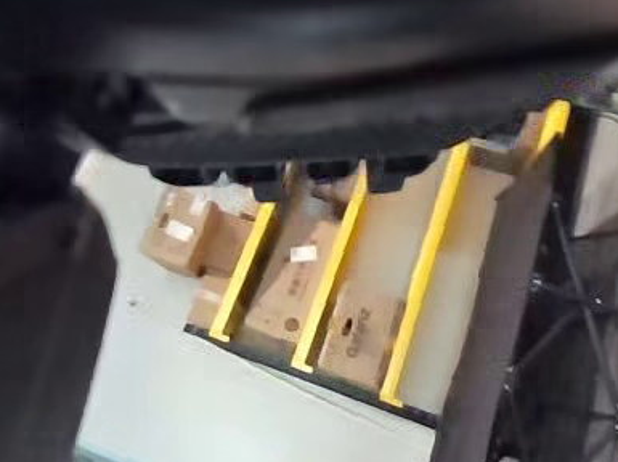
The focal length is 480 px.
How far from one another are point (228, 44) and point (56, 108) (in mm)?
23

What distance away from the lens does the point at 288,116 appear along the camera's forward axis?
0.066 meters

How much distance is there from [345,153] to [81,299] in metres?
0.044

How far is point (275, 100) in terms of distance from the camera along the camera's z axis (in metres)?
0.062

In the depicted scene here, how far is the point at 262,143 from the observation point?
2.79 inches

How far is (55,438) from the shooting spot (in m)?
0.066

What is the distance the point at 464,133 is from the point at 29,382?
0.069 m

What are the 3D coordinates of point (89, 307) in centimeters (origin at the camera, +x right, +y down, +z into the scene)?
(-3.1, 1.1, 6.5)

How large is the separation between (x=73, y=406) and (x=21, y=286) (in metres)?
0.025

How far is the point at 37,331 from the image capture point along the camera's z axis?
0.058m

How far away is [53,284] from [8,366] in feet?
0.037

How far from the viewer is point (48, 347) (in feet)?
0.197

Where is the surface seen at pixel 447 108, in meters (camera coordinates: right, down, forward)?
(0.018, -0.016, 0.068)

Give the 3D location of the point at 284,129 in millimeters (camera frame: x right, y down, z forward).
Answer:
(-3, -14, 69)

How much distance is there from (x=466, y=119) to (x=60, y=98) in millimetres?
53

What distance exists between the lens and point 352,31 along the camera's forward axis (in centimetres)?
5.4

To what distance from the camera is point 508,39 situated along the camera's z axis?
58mm

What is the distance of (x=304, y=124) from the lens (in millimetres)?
68
